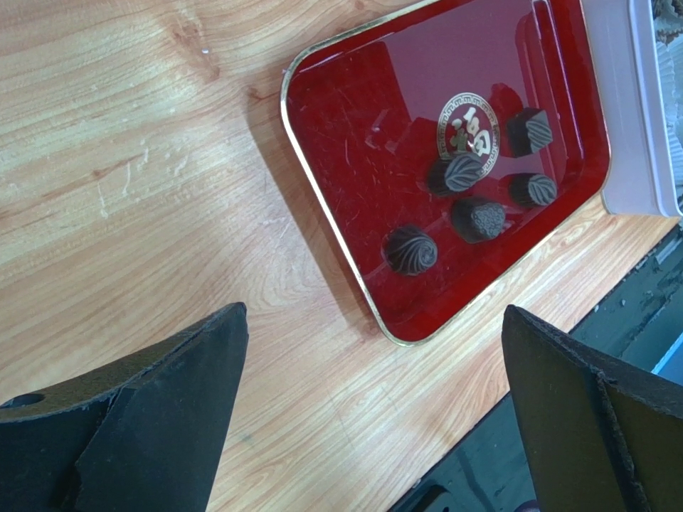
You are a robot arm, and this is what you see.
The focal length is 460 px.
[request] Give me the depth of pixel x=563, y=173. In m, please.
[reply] I'd estimate 0.335 m.
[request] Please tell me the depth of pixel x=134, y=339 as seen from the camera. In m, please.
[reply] 0.207 m, roughly.
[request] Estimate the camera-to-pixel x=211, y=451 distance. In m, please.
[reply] Its depth is about 0.119 m.
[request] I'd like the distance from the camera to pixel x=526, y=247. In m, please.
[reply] I'd say 0.308 m.
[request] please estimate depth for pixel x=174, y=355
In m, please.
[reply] Looks like 0.100 m.
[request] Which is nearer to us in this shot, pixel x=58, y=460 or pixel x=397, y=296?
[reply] It's pixel x=58, y=460.
